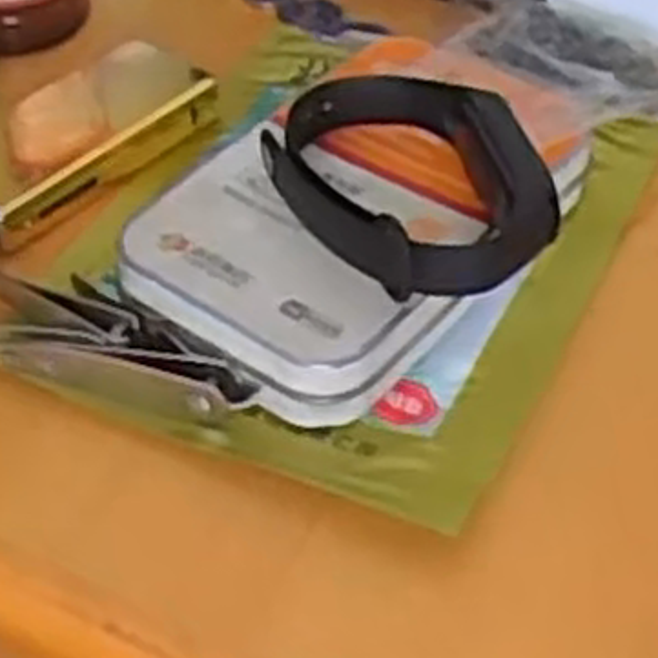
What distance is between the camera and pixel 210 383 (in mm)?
288

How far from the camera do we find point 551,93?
1.101 feet

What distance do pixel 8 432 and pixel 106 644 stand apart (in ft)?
0.184

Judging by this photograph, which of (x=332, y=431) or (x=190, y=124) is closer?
(x=332, y=431)

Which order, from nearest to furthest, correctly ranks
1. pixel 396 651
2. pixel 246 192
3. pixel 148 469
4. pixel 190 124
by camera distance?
pixel 396 651
pixel 148 469
pixel 246 192
pixel 190 124

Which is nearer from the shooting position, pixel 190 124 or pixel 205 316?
pixel 205 316

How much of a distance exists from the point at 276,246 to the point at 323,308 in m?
0.023

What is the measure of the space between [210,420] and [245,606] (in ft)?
0.146

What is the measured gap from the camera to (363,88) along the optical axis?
0.326m

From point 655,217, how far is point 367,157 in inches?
2.79

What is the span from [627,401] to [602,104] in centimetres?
7.6

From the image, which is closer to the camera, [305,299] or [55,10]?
[305,299]

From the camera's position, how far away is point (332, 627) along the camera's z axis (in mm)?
260

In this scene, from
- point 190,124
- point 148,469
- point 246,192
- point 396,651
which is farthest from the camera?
point 190,124

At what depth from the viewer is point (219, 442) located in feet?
0.955

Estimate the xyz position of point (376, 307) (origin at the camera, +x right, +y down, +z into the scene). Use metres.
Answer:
(0.010, -0.005, 0.292)

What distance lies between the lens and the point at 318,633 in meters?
0.260

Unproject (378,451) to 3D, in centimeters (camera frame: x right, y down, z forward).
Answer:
(1.0, 2.5, 29.0)

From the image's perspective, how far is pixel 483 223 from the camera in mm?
309

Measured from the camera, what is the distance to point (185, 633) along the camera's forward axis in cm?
26.0

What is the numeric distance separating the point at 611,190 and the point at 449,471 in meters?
0.098

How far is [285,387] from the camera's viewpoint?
0.941 feet

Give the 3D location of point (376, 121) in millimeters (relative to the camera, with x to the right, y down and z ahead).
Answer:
(11, -49, 334)
